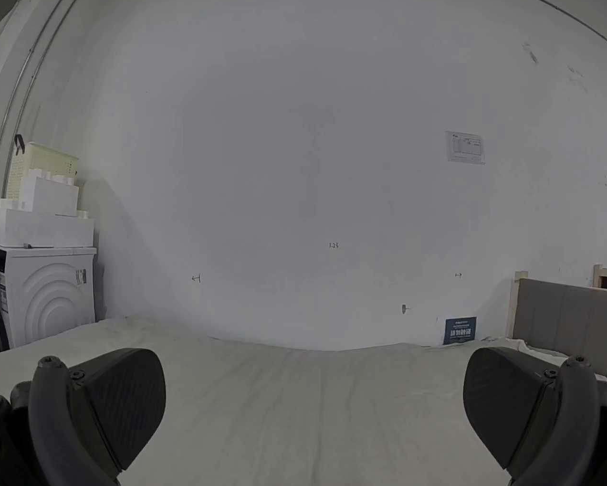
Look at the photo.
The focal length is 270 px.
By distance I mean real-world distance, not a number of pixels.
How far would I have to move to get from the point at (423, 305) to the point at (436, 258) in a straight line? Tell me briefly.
It comes to 9.0 inches.
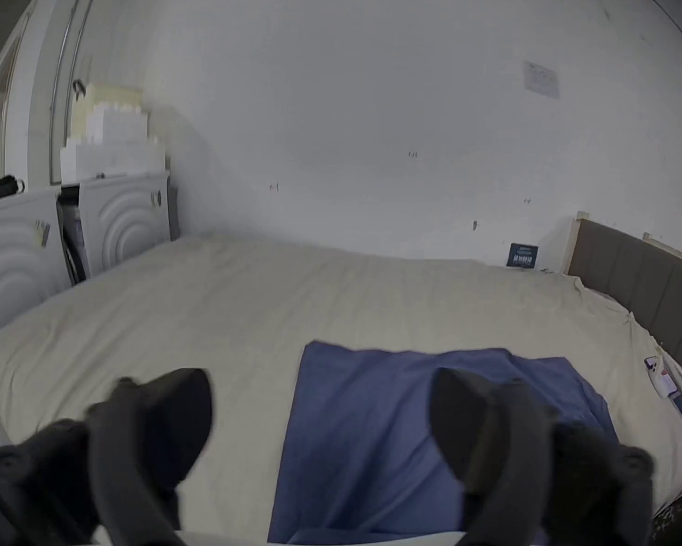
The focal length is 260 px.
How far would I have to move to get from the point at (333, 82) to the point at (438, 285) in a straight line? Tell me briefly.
It comes to 38.7 inches.
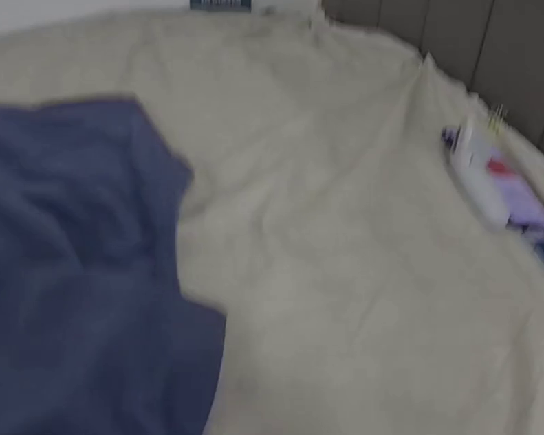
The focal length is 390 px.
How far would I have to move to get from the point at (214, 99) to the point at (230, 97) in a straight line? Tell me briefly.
It comes to 0.8 inches.
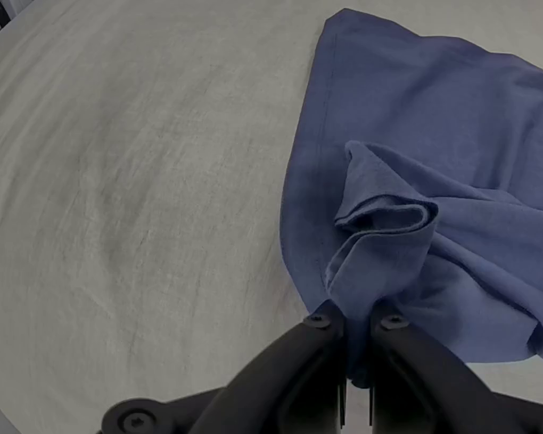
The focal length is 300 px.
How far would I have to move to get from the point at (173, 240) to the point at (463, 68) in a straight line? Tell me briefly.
It comes to 11.2 inches.
